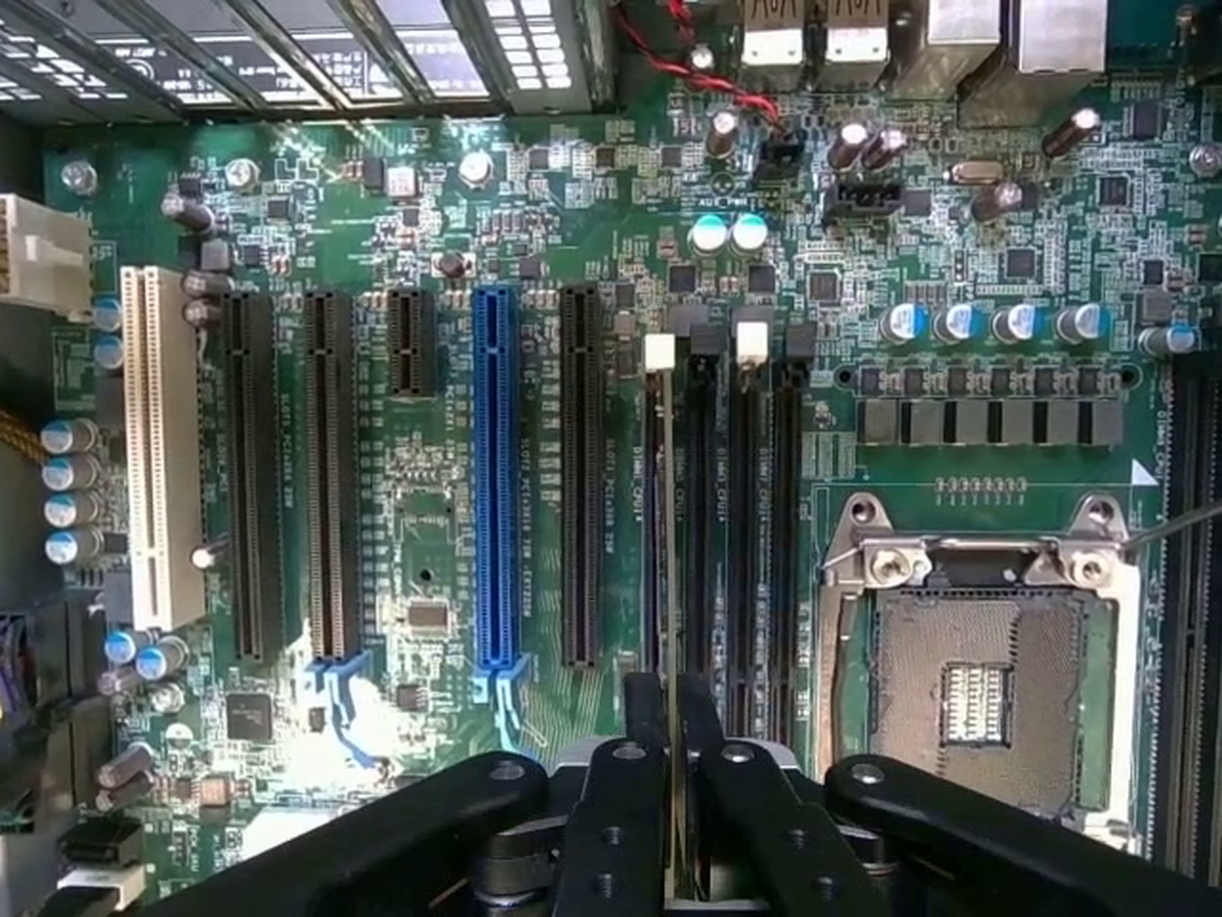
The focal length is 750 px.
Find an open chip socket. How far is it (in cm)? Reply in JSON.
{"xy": [972, 671], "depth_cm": 18.0}
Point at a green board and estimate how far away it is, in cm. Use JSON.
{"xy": [459, 478], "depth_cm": 18.7}
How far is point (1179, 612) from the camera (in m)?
0.17
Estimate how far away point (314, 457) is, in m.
0.18
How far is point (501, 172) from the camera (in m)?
0.18
